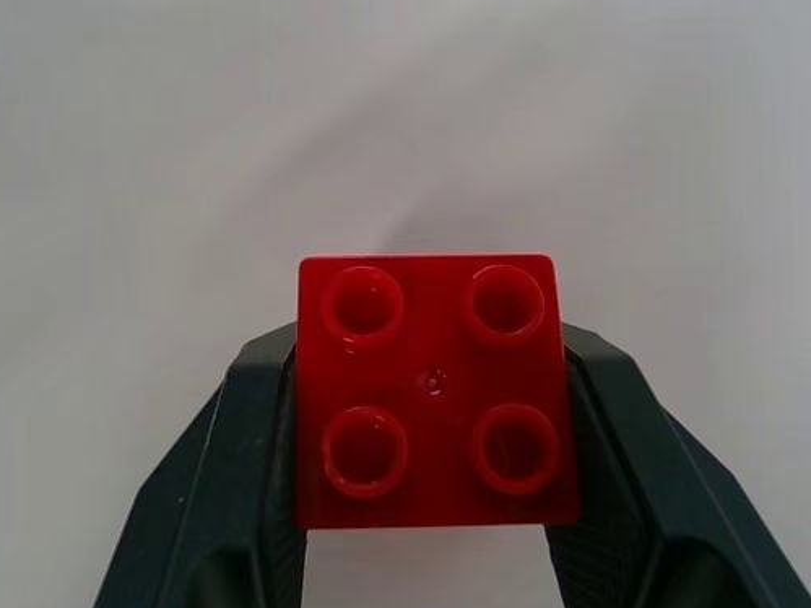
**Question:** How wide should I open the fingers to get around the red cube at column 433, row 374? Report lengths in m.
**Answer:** 0.03 metres

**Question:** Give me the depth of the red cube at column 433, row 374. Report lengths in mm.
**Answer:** 75 millimetres

